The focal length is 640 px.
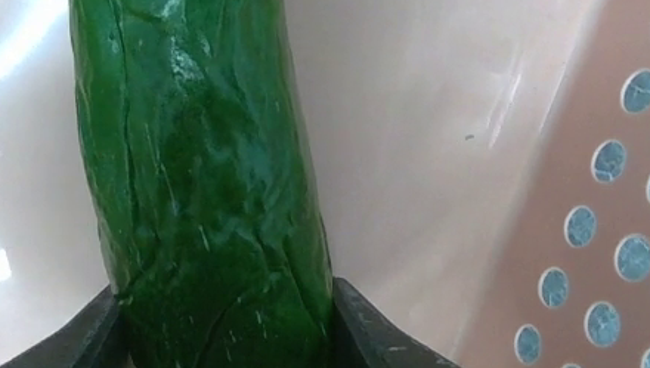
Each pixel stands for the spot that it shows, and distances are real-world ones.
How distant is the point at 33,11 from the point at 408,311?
0.11 m

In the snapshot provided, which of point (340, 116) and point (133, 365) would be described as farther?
point (340, 116)

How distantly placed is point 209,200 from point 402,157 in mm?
61

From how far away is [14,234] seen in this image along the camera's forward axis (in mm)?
131

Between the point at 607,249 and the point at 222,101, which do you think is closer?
the point at 222,101

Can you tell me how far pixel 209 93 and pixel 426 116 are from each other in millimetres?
65

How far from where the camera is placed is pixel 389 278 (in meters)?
0.16

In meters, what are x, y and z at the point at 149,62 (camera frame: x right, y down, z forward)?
(-0.027, -0.019, 0.096)

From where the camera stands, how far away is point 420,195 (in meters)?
0.16

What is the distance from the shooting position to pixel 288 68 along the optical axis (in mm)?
110

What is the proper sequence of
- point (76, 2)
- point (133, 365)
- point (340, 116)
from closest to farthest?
point (76, 2) → point (133, 365) → point (340, 116)

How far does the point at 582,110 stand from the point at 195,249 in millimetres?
93

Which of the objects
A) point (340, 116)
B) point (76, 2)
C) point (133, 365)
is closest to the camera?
point (76, 2)

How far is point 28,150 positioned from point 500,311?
0.378 ft

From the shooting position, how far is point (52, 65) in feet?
0.40

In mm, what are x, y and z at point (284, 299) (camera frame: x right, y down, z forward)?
(-7, 20, 111)

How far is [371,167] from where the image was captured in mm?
150

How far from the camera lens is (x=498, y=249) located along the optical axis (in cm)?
16.4

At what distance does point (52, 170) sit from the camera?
0.13 m

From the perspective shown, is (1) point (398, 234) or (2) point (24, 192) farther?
(1) point (398, 234)

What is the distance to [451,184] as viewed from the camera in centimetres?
15.7

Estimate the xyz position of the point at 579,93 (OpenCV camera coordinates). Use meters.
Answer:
(0.056, -0.020, 0.151)
